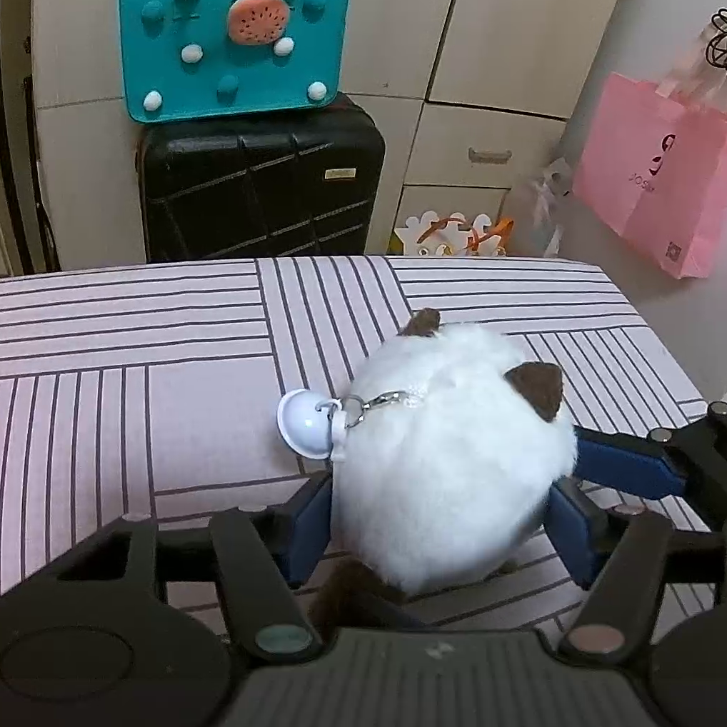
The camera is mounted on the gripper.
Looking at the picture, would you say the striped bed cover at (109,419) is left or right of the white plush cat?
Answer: Left.
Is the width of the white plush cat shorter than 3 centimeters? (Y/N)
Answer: N.
